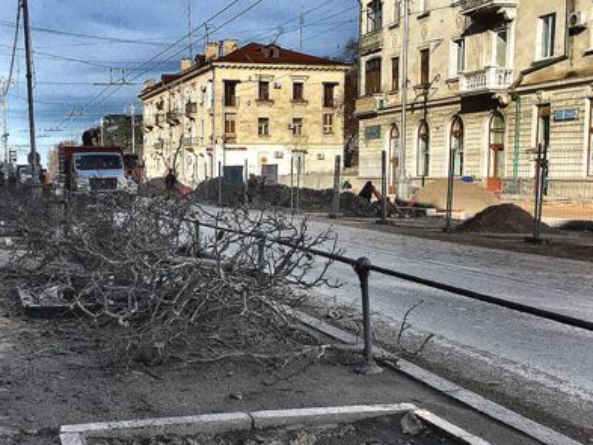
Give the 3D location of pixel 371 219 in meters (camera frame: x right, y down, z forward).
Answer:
(2.72, -0.10, 30.05)

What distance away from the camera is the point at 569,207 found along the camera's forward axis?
2562cm

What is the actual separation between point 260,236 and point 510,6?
33291mm

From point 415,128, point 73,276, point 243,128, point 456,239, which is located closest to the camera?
point 73,276

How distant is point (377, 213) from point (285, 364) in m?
25.9

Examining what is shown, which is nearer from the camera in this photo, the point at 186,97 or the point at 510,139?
the point at 510,139

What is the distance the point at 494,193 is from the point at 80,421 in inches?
1146

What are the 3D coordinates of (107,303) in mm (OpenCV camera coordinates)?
(-1426, 616, 6079)

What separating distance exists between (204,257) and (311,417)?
7.73ft

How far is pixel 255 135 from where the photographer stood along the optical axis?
72.0 m

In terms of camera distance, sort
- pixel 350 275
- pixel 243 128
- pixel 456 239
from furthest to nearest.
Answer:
pixel 243 128, pixel 456 239, pixel 350 275

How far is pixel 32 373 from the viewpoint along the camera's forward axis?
19.1 ft

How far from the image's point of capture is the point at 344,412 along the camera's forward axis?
181 inches

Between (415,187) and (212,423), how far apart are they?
38.3 metres

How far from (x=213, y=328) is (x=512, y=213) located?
1790 centimetres

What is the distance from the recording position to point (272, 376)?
587cm

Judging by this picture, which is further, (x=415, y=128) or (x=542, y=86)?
(x=415, y=128)

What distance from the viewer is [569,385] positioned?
20.9 feet

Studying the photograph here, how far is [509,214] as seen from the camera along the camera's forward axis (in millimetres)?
22769

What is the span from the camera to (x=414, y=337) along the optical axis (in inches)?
318

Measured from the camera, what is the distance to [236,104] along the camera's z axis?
71380 millimetres

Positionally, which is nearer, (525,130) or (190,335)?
(190,335)

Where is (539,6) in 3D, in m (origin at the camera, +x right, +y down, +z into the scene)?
(10.14, -9.03, 35.70)
